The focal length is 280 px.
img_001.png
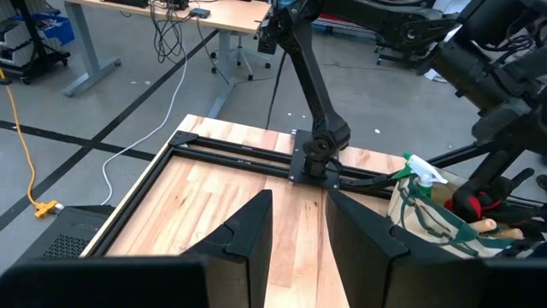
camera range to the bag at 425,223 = 525 mm
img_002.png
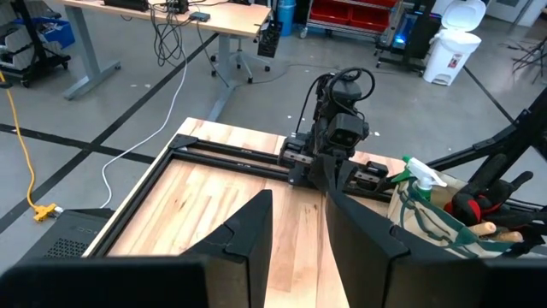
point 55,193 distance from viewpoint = 1572 mm
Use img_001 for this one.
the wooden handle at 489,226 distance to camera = 436 mm
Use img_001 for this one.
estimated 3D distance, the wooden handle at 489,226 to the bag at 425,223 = 106 mm
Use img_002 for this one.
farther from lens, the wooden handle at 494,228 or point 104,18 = point 104,18
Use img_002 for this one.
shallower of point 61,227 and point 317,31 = point 61,227
